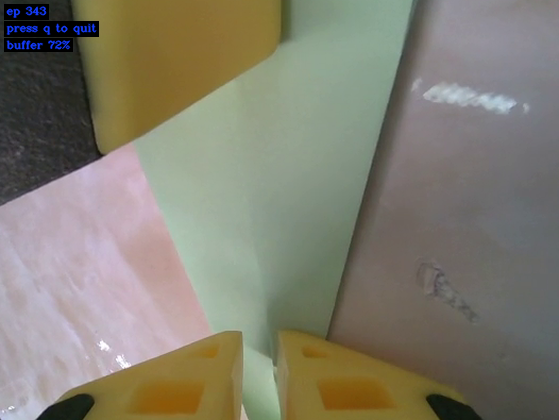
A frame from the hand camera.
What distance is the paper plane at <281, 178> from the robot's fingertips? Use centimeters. 4
